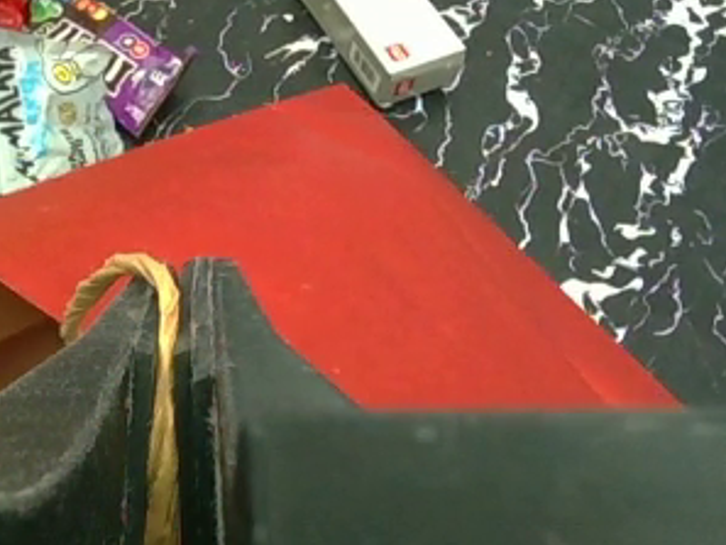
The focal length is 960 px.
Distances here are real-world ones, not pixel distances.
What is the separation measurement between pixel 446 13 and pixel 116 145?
0.792 feet

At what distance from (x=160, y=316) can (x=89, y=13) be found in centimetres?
47.1

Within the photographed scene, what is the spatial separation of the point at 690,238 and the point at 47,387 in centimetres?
52.5

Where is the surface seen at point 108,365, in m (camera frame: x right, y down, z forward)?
(-0.027, 0.010, 0.100)

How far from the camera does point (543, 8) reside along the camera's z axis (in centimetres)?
65.0

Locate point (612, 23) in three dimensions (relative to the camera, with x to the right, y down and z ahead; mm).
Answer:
(165, -167, 653)

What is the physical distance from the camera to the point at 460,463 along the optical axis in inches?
1.41

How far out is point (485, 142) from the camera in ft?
1.908

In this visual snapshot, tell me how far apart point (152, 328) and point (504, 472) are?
3.56 inches

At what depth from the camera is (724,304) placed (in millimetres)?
552

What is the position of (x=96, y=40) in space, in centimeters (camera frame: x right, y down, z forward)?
(-15.6, -13.6, 54.1)

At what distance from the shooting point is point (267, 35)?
1.958 feet

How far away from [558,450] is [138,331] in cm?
8.4

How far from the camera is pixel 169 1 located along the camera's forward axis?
23.55 inches

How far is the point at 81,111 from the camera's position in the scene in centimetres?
50.8

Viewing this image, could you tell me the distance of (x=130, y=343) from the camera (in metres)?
0.108

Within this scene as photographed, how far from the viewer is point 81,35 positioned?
54.3 centimetres

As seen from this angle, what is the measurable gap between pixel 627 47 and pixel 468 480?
64.9cm
